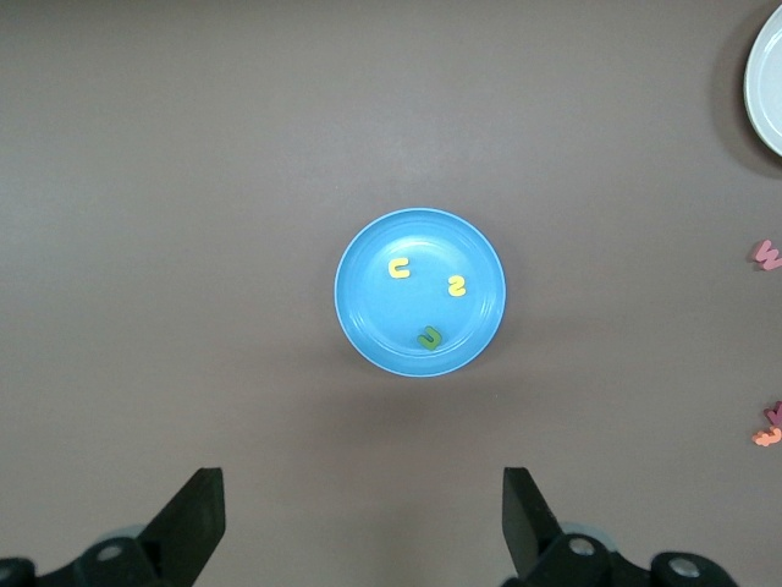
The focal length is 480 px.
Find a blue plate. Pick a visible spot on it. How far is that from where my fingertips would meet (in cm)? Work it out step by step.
Where the fingertips would meet: pixel (365, 478), depth ~ 16.4 cm
Blue plate: pixel (419, 286), depth ~ 56.6 cm
Ahead = object depth - fingertip depth = 56.6 - 16.4 = 40.2 cm
Right of the fingertips ~ 4.0 cm
Down from the fingertips ~ -7.7 cm
Total distance = sqrt(ahead**2 + right**2 + down**2) = sqrt(40.2**2 + 4.0**2 + (-7.7)**2) = 41.1 cm
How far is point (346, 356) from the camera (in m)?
0.587
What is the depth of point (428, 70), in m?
0.536
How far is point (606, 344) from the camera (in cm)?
57.1
